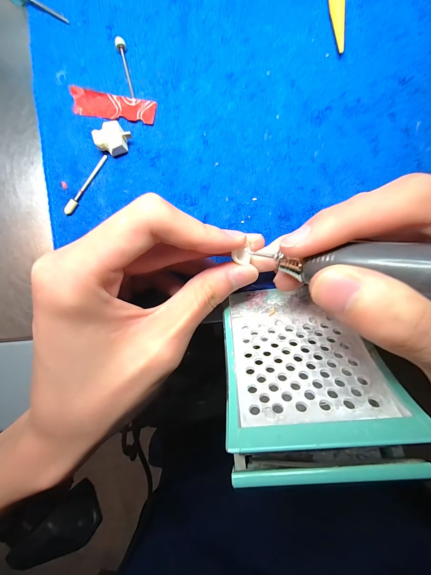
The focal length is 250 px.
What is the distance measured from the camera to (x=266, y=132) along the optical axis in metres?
0.161

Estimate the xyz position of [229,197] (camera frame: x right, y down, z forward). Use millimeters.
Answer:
(9, -59, 163)

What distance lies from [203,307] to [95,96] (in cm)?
16.6

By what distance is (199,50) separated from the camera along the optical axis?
167 millimetres

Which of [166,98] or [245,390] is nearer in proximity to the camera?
[245,390]

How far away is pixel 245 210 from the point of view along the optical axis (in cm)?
16.2

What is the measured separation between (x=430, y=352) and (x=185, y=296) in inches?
3.77

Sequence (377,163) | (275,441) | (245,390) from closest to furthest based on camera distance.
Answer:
(275,441) < (245,390) < (377,163)

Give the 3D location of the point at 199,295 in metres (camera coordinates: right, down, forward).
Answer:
(-0.008, 0.004, 0.124)

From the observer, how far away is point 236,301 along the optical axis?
15.5cm

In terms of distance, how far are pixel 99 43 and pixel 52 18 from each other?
0.042 metres

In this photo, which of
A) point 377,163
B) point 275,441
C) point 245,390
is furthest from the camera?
point 377,163

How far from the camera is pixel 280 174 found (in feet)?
0.523

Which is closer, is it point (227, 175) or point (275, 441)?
point (275, 441)

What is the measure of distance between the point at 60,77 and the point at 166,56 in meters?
0.077

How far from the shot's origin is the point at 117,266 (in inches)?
3.92

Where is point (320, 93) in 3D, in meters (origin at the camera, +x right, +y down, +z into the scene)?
(0.067, -0.124, 0.158)

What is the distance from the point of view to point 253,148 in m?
0.161

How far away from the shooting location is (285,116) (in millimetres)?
160

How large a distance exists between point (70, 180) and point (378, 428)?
0.722ft

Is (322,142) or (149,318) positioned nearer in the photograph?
(149,318)

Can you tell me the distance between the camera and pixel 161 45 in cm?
17.0

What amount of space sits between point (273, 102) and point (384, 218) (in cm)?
12.5
